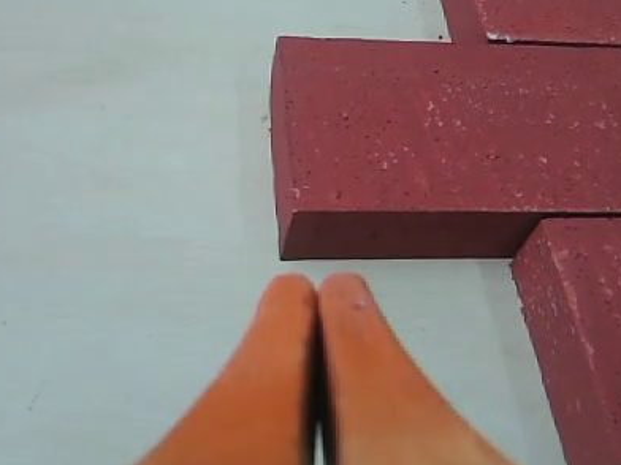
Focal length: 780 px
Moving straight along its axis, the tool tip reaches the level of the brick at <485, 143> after 0.287 m.
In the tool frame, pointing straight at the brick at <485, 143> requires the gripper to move down.
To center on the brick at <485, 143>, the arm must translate right.
